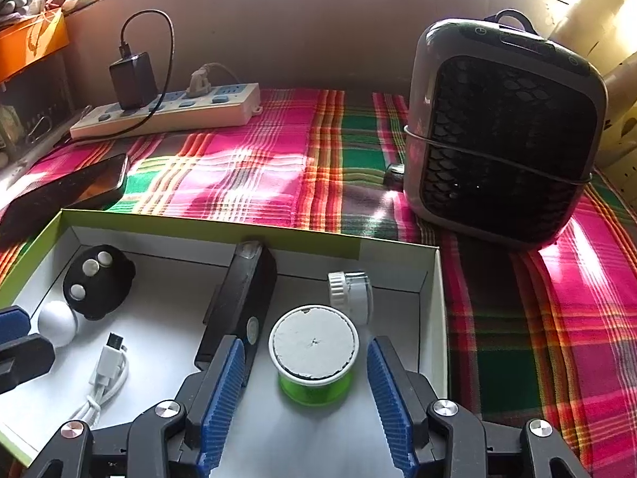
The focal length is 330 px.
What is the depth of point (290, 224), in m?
0.216
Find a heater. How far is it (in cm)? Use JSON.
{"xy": [503, 139], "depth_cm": 14.2}
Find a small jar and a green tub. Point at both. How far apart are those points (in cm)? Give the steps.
Small jar: at (351, 290), depth ≈ 14.4 cm
Green tub: at (313, 358), depth ≈ 11.9 cm
Difference across the image ≈ 2.9 cm
Depth difference = 14.4 - 11.9 = 2.5 cm
Distance = √(difference across the image² + depth difference²) = √(2.9² + 2.5²) = 3.8 cm
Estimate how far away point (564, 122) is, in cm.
12.0
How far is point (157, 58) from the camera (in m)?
0.423
